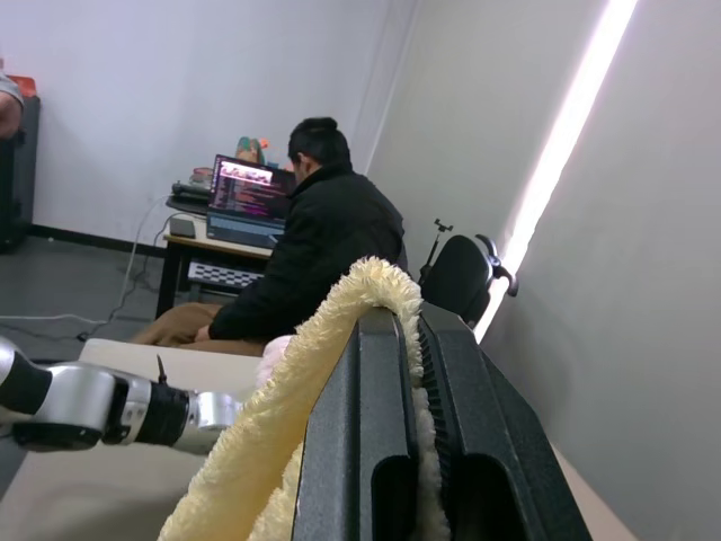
The spot at pixel (x=291, y=139) is how far from the camera in m? Roughly is fine.
Answer: 1.24
How far off is the laptop near (x=247, y=192) from whoever took this picture in m? Roughly is fine.
Answer: 1.43
How far away from the viewer does the spot at pixel (x=100, y=402) sit in m? Roughly is fine.
Answer: 0.37
Which would the camera see as farther away: the spot at pixel (x=208, y=239) or the spot at pixel (x=466, y=343)?
Answer: spot at pixel (x=208, y=239)
What is the depth value of the spot at pixel (x=240, y=436) in m? Roughly is fine.
Answer: 0.10
I need the actual distance from the laptop near (x=247, y=192) to the spot at pixel (x=303, y=135), not the on-screen one. Measure in m. Roughly is fine.
Answer: 0.33
If I'm looking through this camera, how far away is the spot at pixel (x=590, y=56) in m? Roughly is fine.
Answer: 1.11
